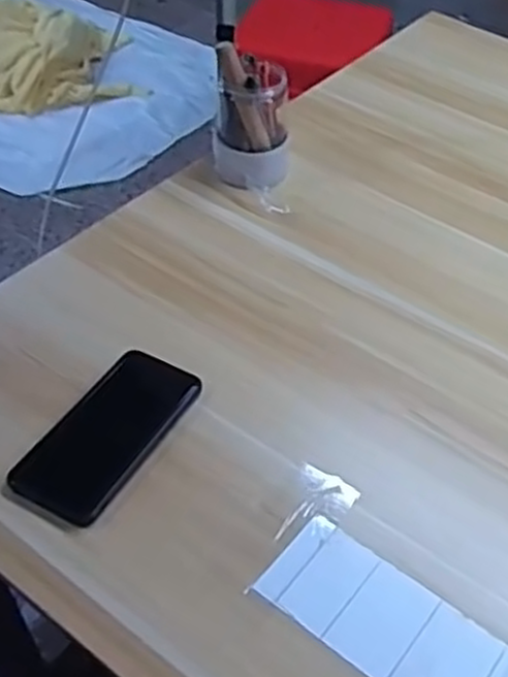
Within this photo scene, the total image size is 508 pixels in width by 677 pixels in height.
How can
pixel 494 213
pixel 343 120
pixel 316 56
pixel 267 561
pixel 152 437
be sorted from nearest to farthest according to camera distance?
pixel 267 561, pixel 152 437, pixel 494 213, pixel 343 120, pixel 316 56

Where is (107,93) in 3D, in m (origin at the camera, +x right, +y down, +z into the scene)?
(-0.398, -0.675, 2.201)

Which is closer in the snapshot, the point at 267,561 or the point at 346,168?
the point at 267,561

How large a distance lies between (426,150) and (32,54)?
1.530 metres

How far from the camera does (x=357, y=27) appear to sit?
63.05 inches

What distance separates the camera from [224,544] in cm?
57.4

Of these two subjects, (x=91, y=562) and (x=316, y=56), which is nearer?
(x=91, y=562)

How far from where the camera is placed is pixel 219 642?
537mm

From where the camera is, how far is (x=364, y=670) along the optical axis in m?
0.518

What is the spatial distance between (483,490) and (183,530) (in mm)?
229

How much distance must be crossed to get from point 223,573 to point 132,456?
12.1cm

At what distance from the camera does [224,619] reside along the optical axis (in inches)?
21.34

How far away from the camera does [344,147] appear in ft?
2.933

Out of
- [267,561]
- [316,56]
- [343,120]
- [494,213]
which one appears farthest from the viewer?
[316,56]

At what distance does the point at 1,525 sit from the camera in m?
0.588

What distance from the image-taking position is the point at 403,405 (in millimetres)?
654

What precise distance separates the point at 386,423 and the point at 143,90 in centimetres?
185.6

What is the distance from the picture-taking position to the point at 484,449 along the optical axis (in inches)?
24.69

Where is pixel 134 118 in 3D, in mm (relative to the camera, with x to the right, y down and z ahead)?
(-312, -585, 2118)

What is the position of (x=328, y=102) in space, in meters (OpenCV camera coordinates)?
(0.092, -0.290, 0.960)

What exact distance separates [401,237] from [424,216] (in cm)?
4.2

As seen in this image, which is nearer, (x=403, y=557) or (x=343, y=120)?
(x=403, y=557)

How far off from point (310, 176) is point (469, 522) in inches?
16.65
